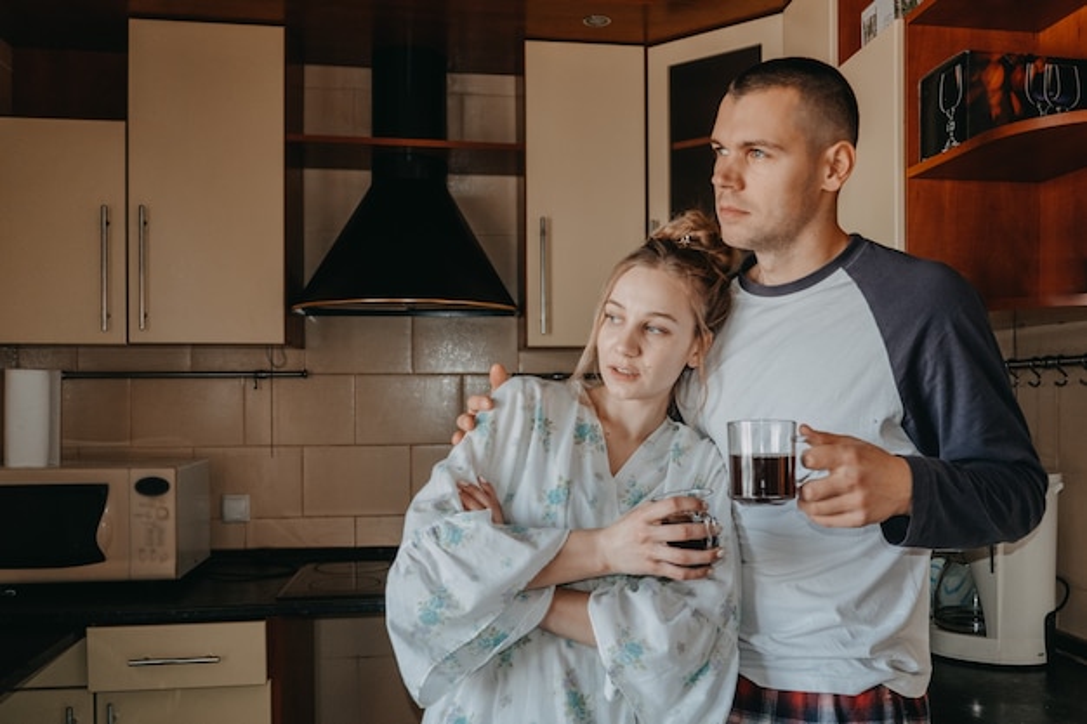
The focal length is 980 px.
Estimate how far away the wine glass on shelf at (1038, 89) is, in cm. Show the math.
Opposite edges: (1035, 56), (1039, 114)
Actual size: about 10.9 cm
Size in pixels = sqrt((1039 - 1035)^2 + (114 - 56)^2) = 58 px
Depth = focal length * actual size / size in pixels = 980 * 10.9 / 58 = 184.2 cm
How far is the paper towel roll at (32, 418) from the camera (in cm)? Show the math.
Opposite edges: (32, 369), (32, 468)
Actual size: about 26.7 cm
Size in pixels = 468 - 369 = 99 px
Depth = focal length * actual size / size in pixels = 980 * 26.7 / 99 = 264.3 cm
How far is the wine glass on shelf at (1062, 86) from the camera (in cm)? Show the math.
Opposite edges: (1064, 59), (1064, 112)
Actual size: about 10.0 cm
Size in pixels = 112 - 59 = 53 px
Depth = focal length * actual size / size in pixels = 980 * 10.0 / 53 = 184.9 cm
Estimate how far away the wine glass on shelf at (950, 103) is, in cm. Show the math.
Opposite edges: (951, 69), (950, 148)
Actual size: about 15.2 cm
Size in pixels = sqrt((951 - 950)^2 + (148 - 69)^2) = 79 px
Depth = focal length * actual size / size in pixels = 980 * 15.2 / 79 = 188.6 cm
